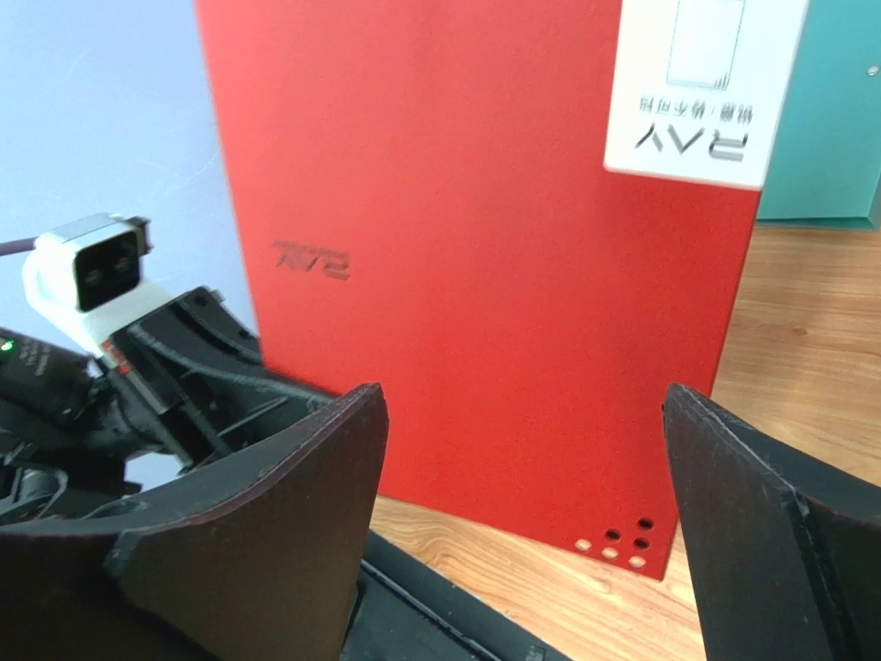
In this wrist-camera shot, is the red folder @ 493,276 to the right or the left of the teal folder @ 864,49?
A. left
B. right
A
Versus the red folder @ 493,276, is the teal folder @ 864,49 closer or farther in camera depth?
A. farther
B. closer
A
To land on the red folder @ 493,276, should the teal folder @ 864,49 move up or down on screen?
A. up
B. down
B
